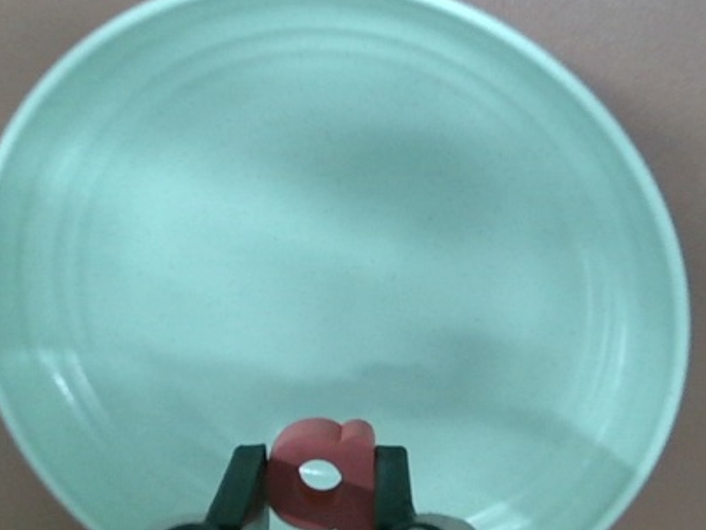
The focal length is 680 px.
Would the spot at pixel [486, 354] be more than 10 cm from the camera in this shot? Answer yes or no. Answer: Yes.
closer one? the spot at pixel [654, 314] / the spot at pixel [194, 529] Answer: The spot at pixel [194, 529].
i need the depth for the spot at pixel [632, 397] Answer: 18.7 cm.
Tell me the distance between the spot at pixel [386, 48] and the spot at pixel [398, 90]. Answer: 1.2 cm.
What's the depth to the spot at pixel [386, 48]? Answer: 17.0 cm.
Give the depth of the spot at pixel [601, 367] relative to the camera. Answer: 19.2 cm.
